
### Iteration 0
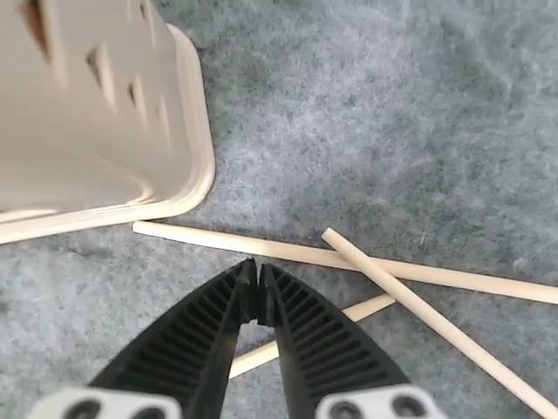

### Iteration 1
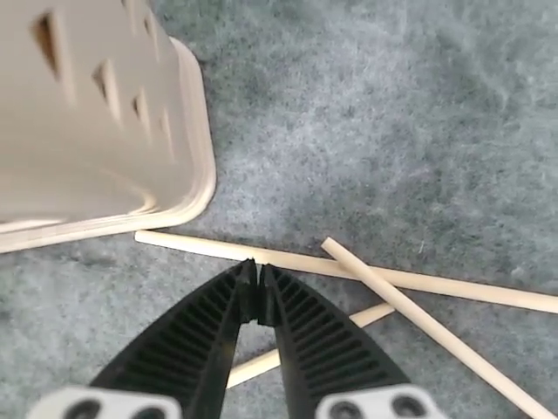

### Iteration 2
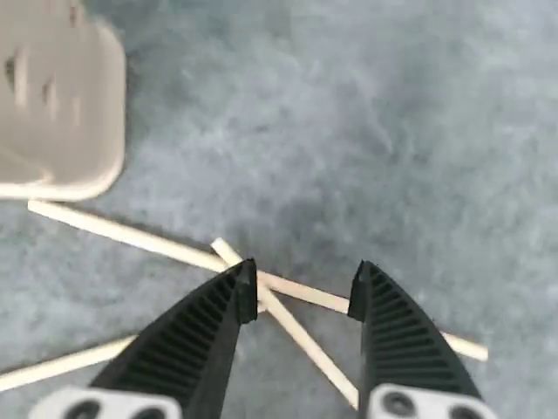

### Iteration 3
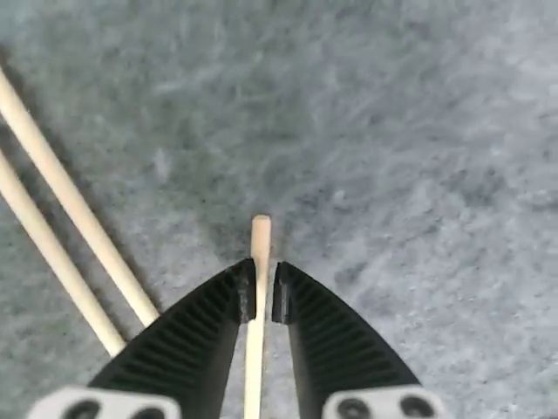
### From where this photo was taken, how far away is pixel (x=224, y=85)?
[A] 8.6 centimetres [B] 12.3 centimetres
B

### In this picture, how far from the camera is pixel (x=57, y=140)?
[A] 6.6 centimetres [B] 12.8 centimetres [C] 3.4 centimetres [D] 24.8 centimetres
B

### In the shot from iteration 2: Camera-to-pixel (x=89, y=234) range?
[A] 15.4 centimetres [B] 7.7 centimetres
A

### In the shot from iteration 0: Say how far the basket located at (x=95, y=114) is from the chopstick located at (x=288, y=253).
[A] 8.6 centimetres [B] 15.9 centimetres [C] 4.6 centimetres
A

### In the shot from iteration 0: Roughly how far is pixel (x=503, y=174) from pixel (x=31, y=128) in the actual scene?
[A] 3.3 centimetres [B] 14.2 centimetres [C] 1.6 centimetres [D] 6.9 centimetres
B

